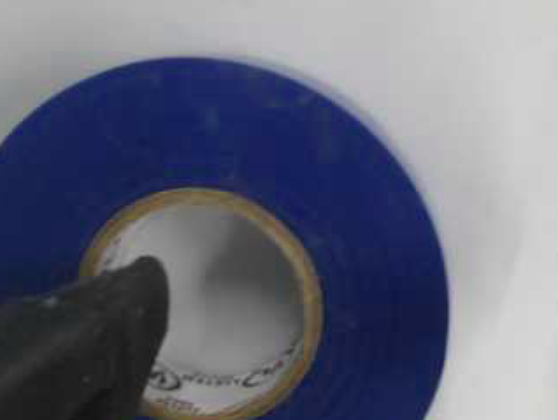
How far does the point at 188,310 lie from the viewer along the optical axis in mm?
179

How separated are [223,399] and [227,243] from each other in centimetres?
2.5

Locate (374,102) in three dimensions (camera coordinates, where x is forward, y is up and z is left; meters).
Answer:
(0.182, 0.017, -0.016)

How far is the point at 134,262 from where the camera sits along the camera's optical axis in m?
0.163

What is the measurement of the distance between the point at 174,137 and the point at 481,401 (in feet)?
0.230

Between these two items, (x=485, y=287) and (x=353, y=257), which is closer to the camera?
(x=353, y=257)

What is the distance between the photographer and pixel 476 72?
0.181 m

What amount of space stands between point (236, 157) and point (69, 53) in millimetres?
40

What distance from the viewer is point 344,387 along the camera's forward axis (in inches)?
6.60

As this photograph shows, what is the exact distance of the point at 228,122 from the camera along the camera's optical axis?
16.3cm

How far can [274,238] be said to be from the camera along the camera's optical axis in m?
0.164

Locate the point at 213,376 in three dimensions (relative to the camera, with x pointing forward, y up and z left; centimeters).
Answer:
(17.9, -2.7, 1.0)

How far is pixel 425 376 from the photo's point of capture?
167 mm

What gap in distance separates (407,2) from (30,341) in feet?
0.287

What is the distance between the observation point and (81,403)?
0.139 m
